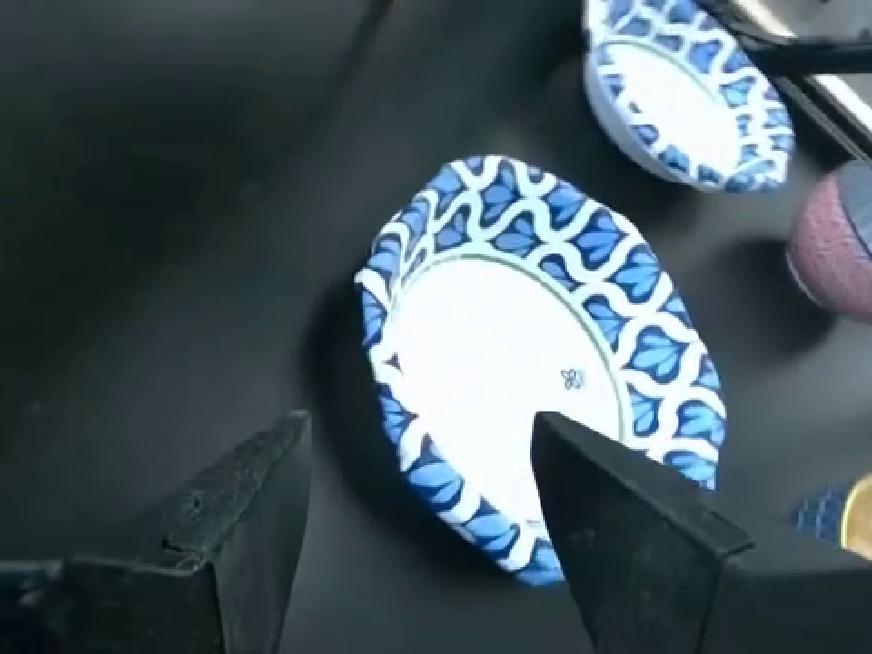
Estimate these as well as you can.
- Hey, is the striped bowl @ x=867, y=251 within 20 centimetres of your fingertips right now? Write 1 for yes and 0 for no.
= 0
